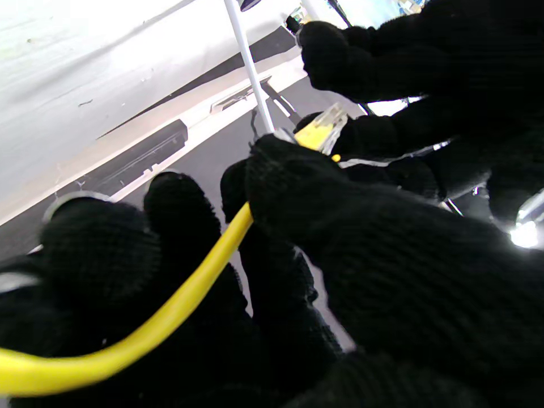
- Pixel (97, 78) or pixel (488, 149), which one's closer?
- Pixel (488, 149)
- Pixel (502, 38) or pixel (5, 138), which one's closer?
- Pixel (502, 38)
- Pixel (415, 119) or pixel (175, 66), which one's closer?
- Pixel (415, 119)
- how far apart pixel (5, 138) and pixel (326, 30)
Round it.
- 0.29 m
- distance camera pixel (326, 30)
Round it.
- 0.14 m
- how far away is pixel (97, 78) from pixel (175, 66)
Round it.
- 0.18 m
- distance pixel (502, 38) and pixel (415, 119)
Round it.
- 0.04 m
